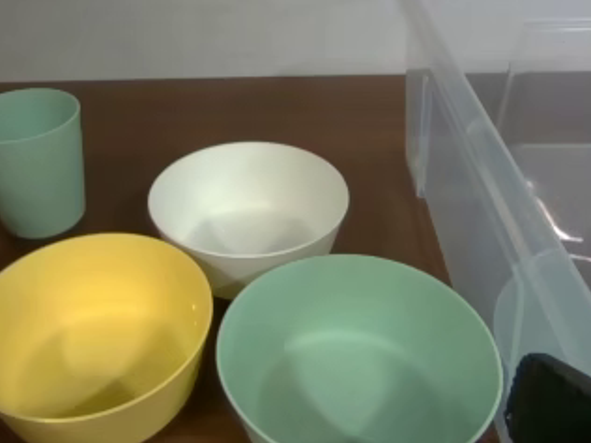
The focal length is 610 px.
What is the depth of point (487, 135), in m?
0.26
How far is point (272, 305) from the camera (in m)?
0.30
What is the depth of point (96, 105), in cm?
59.7
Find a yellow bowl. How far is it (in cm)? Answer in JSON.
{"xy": [88, 320], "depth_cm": 31.5}
